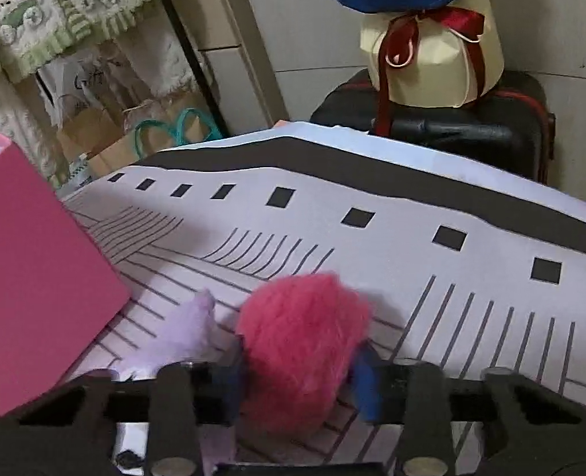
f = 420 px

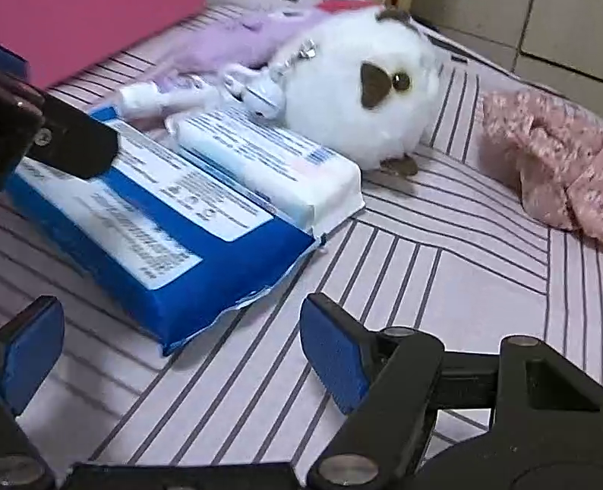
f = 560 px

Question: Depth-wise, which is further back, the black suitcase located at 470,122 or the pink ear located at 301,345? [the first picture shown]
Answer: The black suitcase

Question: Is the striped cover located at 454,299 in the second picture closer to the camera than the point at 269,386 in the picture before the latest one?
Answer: No

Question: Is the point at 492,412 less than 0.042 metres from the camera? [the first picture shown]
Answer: No

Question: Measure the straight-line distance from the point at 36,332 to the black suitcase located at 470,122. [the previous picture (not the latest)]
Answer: 0.513 metres

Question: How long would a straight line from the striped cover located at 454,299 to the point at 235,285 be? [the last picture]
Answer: 0.092 metres

